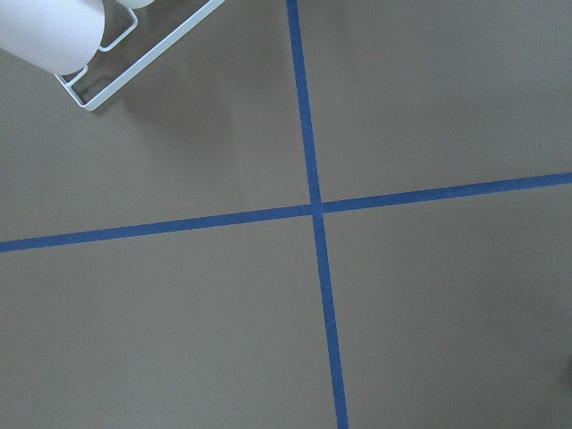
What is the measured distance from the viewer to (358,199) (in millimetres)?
379

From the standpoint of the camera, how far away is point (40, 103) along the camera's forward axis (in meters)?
0.41

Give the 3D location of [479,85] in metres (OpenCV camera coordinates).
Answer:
(0.174, -0.119, 0.375)

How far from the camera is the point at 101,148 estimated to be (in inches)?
15.71

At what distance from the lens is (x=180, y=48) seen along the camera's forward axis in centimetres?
39.6

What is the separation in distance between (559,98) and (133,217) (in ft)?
1.33

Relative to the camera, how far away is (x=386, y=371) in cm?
37.3

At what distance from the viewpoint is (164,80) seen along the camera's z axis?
1.299 feet

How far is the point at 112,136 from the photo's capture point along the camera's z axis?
1.308ft

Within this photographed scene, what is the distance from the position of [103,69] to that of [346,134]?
241 mm

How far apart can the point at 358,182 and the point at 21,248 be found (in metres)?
0.33

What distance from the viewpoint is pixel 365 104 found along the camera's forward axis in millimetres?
382

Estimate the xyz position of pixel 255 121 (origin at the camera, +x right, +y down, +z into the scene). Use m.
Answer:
(-0.029, -0.089, 0.388)

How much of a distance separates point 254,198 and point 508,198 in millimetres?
228

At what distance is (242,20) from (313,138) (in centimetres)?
13.2

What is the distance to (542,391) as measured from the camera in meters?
0.36

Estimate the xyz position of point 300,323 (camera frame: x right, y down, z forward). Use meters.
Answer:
(0.013, 0.098, 0.380)

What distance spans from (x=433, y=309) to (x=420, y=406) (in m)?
0.09
